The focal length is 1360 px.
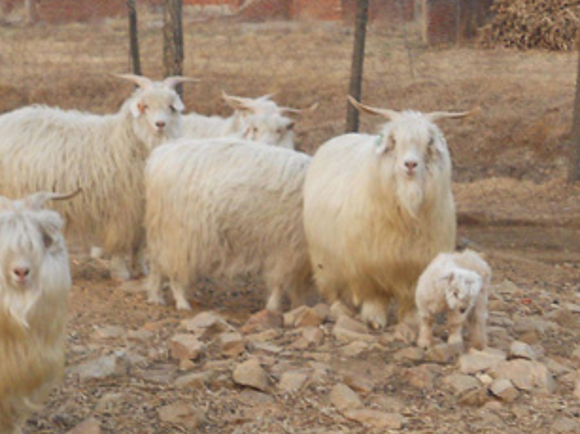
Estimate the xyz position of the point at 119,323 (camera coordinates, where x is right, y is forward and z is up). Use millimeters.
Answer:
(-1172, 9316, -736)

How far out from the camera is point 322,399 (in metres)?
7.46

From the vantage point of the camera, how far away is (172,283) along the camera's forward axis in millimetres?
10138

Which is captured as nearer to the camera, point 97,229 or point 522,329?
point 522,329

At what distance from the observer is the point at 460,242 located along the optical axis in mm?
14124

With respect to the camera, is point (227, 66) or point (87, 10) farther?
point (87, 10)

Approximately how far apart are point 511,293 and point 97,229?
3341 mm

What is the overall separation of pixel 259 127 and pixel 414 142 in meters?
3.83

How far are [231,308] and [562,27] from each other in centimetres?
2068

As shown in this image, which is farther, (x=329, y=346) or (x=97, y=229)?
(x=97, y=229)

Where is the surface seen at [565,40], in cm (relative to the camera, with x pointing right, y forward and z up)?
(600, 2966, 384)

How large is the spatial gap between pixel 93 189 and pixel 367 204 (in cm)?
280

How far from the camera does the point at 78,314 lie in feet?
30.8

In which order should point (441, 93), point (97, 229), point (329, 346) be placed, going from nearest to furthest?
point (329, 346) < point (97, 229) < point (441, 93)

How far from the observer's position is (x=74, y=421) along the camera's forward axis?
23.0ft

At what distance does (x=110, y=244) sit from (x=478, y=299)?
12.4 feet

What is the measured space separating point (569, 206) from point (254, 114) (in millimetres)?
5996

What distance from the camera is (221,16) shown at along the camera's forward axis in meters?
35.3

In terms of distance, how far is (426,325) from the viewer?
8407mm

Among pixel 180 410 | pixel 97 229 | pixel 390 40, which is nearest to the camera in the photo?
pixel 180 410

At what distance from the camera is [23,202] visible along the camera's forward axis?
6.03m

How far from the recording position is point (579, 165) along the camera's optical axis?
17787mm

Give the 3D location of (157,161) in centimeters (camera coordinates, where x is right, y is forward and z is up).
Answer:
(-101, 1031, 42)
